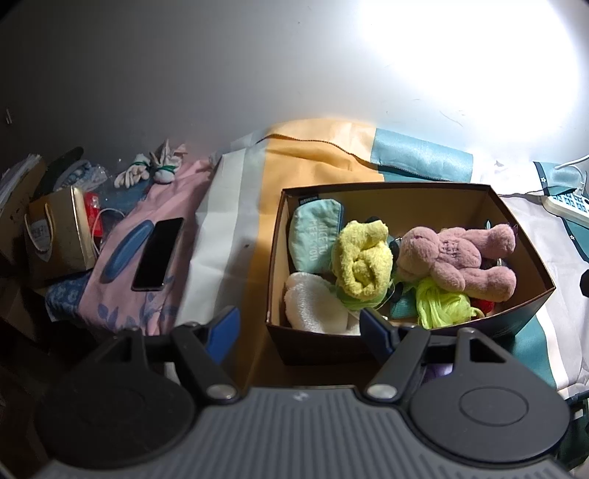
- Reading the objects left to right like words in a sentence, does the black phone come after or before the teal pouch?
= before
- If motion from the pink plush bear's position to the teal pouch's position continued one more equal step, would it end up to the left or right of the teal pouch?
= left
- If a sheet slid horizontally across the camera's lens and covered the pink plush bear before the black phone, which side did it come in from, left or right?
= right
